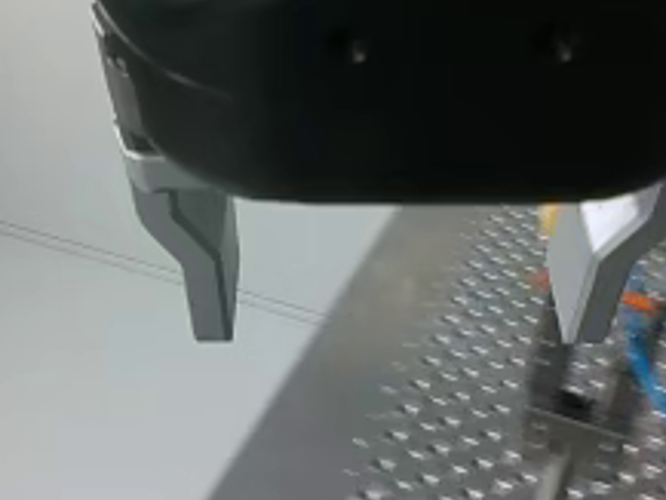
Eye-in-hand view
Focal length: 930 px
Q1. Report the depth difference of pixel [274, 452] with respect to the clip seen at [584, 412]. [m] Use a full sentence.
A1. In this image, pixel [274, 452] is behind the clip seen at [584, 412] by roughly 0.146m.

Q2. Report the depth difference of pixel [440, 357] with respect to pixel [464, 62]. [m] Use a full sentence.
A2. In this image, pixel [440, 357] is behind pixel [464, 62] by roughly 0.399m.

Q3. Report the depth difference of pixel [646, 412] with respect to pixel [471, 65]. [m] Use a full sentence.
A3. In this image, pixel [646, 412] is behind pixel [471, 65] by roughly 0.377m.

Q4. Next, the distance between the clip seen at [584, 412] and pixel [391, 492]. [m] Use a full sentence.
A4. In the real scene, the clip seen at [584, 412] and pixel [391, 492] are separated by 0.155m, point to point.

